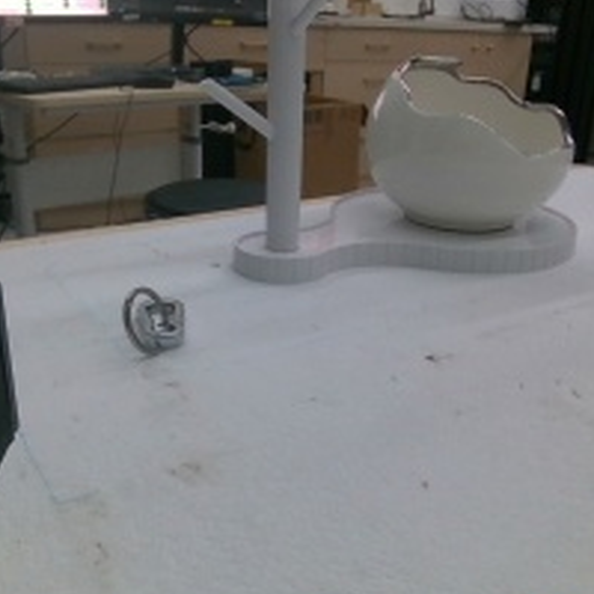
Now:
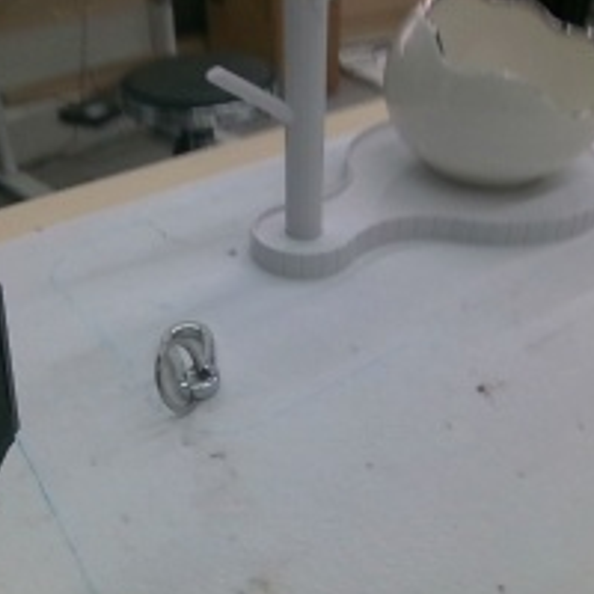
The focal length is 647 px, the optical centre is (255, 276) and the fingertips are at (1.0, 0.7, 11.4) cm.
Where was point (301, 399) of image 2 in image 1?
[259, 354]
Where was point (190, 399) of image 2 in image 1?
[154, 344]
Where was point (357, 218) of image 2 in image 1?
[333, 241]
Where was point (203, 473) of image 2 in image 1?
[155, 395]
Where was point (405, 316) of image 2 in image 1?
[367, 310]
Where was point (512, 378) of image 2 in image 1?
[461, 353]
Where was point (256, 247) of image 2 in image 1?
[238, 258]
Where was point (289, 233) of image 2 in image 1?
[268, 247]
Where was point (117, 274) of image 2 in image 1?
[107, 271]
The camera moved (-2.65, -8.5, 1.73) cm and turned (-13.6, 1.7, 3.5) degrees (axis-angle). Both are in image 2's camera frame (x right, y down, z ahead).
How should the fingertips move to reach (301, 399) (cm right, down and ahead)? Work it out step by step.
Match in image 1: (259, 354)
Lens distortion: small
Without the rotation = (259, 354) rotated by (13.6, -1.7, -3.5) degrees = (240, 200)
Disparity in y = 200 - 399 = -199 px
Pixels from centre = 200 - 276 = -76 px
Depth = (focal length × move down - pixels from centre × move ahead) / disparity = (647 × (-8.5) - (-76) × 1.73) / (-199) = (-5499.5 - (-131.48)) / (-199) = -5368.02 / (-199) = 27.0 cm
Right of the camera = (x - centre x) × depth / focal length = (301 - 255) × 27.0 / 647 = 1.9 cm
Down from the camera = (y - centre y) × depth / focal length = (399 - 276) × 27.0 / 647 = 5.1 cm
From the fingertips = (right, down, depth) - fingertips = (1.9, 5.1, 27.0) - (1.0, 0.7, 11.4) = (0.9, 4.4, 15.6) cm
Would closing now pinch that exact spot? no
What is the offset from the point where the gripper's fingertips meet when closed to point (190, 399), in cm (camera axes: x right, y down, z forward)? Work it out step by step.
Match in image 1: (154, 344)
Lens distortion: small
Without the rotation = (154, 344) rotated by (13.6, -1.7, -3.5) degrees = (134, 196)
Disparity in y = 196 - 399 = -203 px
Pixels from centre = 196 - 276 = -80 px
Depth = (focal length × move down - pixels from centre × move ahead) / disparity = (647 × (-8.5) - (-80) × 1.73) / (-203) = (-5499.5 - (-138.4)) / (-203) = -5361.1 / (-203) = 26.4 cm
Right of the camera = (x - centre x) × depth / focal length = (190 - 255) × 26.4 / 647 = -2.7 cm
Down from the camera = (y - centre y) × depth / focal length = (399 - 276) × 26.4 / 647 = 5.0 cm
From the fingertips = (right, down, depth) - fingertips = (-2.7, 5.0, 26.4) - (1.0, 0.7, 11.4) = (-3.7, 4.3, 15.0) cm
Would closing now pinch that exact spot? no
